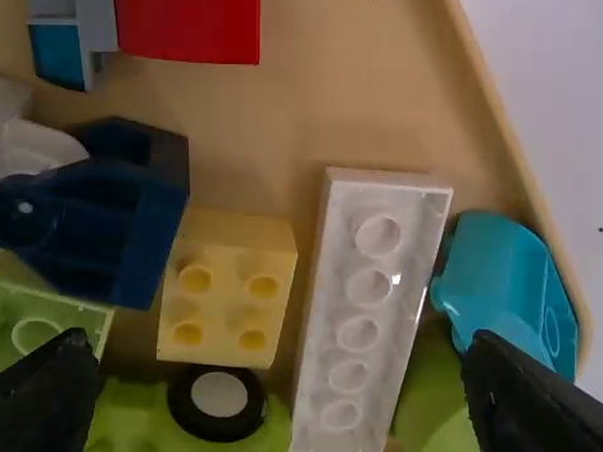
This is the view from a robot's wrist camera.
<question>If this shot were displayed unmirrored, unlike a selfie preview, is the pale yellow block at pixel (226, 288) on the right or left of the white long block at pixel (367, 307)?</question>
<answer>left</answer>
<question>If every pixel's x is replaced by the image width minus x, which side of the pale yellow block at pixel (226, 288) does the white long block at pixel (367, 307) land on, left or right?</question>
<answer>left</answer>
